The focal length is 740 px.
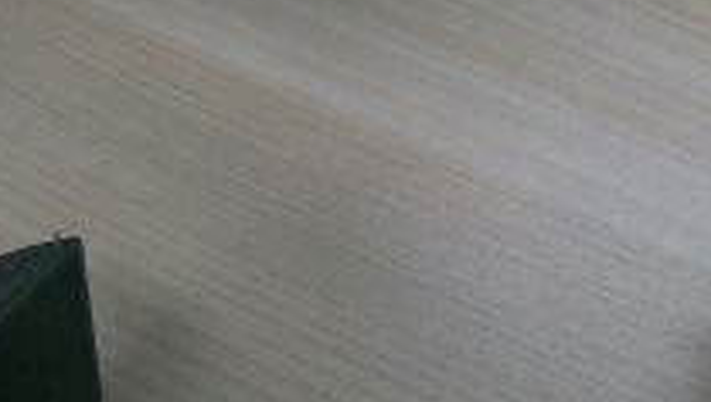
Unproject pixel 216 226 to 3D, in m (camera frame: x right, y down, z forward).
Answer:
(-0.020, 0.004, 0.110)

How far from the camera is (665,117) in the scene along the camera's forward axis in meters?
0.117

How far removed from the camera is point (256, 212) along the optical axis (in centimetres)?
11.1

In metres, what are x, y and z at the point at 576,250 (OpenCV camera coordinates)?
(0.032, 0.007, 0.107)

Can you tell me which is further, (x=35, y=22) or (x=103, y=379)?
(x=35, y=22)

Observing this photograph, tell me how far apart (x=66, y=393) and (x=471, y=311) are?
0.175 feet

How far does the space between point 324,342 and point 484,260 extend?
26 millimetres

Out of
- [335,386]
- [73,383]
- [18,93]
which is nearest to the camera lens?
[73,383]

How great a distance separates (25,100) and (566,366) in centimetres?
9.4

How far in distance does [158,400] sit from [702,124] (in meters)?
0.092

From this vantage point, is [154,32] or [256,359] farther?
[154,32]

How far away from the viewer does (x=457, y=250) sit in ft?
0.351

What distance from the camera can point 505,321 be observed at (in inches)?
4.01

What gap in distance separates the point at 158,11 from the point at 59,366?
0.248ft

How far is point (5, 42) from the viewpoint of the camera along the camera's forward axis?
5.02 inches

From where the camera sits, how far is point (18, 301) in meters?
0.066

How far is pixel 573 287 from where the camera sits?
0.104 metres

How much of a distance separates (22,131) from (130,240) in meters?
0.028

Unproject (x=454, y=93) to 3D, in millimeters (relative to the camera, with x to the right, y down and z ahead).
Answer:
(16, -17, 120)

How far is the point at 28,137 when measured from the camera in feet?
0.387

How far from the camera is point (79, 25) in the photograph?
0.423 feet

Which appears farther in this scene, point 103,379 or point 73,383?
point 103,379

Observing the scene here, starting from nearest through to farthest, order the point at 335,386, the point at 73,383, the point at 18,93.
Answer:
the point at 73,383 < the point at 335,386 < the point at 18,93
